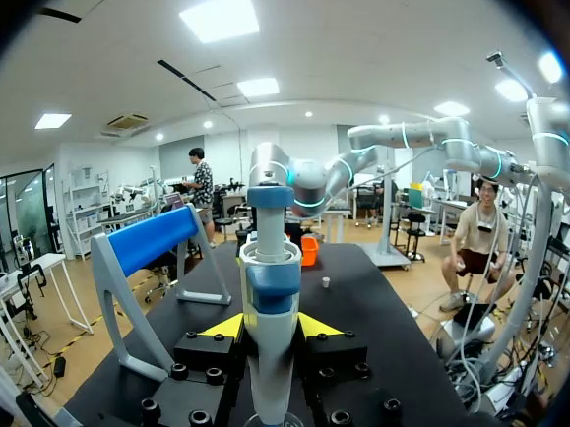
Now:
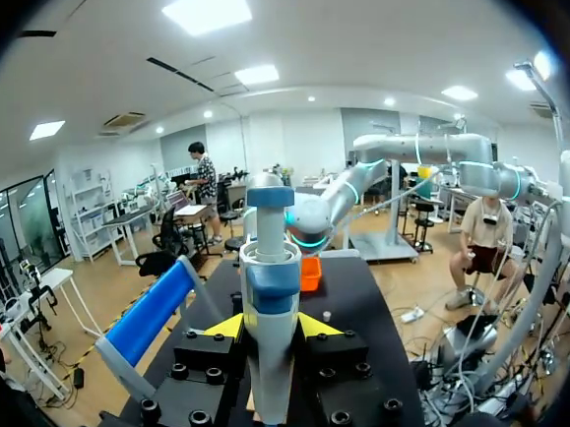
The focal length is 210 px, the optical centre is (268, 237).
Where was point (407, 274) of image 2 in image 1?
[399, 280]
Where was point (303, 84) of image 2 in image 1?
[302, 98]
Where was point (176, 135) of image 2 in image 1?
[175, 144]
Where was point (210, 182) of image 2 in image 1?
[205, 188]
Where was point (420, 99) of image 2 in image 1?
[414, 116]
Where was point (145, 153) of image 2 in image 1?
[143, 159]
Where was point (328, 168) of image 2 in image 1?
hidden
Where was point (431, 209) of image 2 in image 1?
[423, 219]
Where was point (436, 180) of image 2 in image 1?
[428, 194]
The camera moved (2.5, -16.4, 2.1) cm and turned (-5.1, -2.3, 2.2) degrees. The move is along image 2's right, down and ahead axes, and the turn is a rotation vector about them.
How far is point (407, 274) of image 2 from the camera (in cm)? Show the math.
In image 1: (399, 280)
Lens distortion: too large to triangulate
Depth ≈ 189.6 cm
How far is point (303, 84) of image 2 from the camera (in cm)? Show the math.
In image 1: (302, 98)
Lens distortion: too large to triangulate
Depth ≈ 305.3 cm
